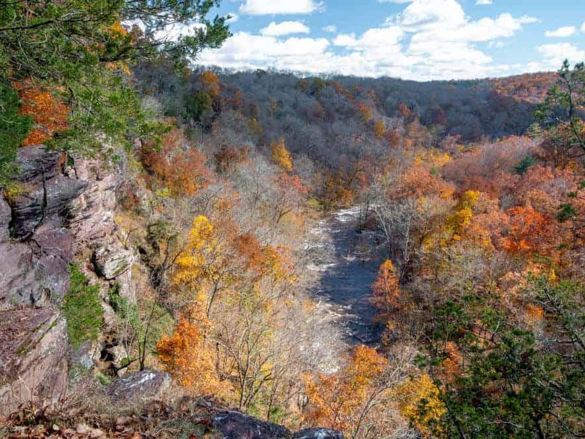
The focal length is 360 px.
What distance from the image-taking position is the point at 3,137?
8341 mm

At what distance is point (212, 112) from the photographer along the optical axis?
61778 millimetres

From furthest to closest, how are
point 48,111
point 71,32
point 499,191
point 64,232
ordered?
point 499,191 → point 64,232 → point 48,111 → point 71,32

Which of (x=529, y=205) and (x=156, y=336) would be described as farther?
(x=529, y=205)

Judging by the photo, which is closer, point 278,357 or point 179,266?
point 278,357

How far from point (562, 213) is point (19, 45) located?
10930mm

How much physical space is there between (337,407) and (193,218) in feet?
50.6

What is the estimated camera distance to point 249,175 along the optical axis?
1537 inches

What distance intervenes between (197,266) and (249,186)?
17507 millimetres

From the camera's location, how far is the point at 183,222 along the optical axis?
86.3 ft

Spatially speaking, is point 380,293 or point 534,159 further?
point 534,159

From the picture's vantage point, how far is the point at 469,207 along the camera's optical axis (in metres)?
32.7

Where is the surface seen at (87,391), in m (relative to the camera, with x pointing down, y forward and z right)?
(3.30, 6.92, -3.94)

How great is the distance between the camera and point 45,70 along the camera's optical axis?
7261 millimetres

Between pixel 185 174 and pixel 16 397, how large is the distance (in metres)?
24.9

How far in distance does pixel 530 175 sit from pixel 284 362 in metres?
32.0

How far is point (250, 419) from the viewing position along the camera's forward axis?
735cm

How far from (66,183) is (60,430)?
9.37 meters

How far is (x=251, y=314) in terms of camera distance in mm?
18054

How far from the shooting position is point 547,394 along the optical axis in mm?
5925

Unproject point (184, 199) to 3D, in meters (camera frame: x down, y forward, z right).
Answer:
(-1.52, 27.93, -8.34)

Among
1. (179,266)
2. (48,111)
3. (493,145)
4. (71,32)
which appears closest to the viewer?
(71,32)

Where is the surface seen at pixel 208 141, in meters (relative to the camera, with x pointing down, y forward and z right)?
(-9.87, 45.66, -10.64)
